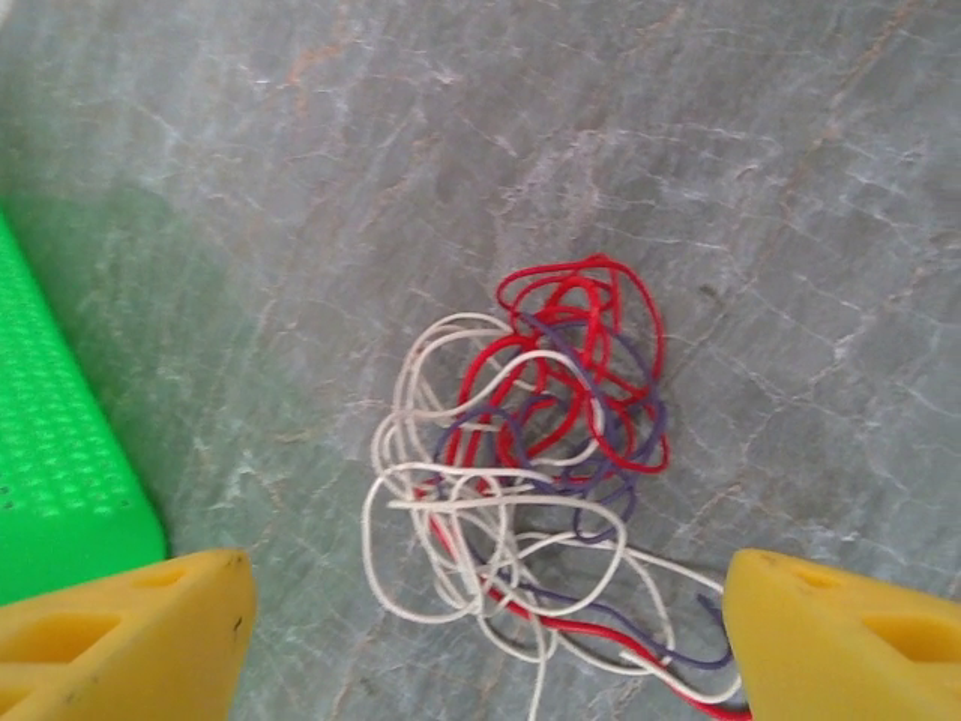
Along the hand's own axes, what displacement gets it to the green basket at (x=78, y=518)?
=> Left by 6.4 in, down by 3.4 in, forward by 4.3 in
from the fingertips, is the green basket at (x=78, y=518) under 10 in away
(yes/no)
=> Yes
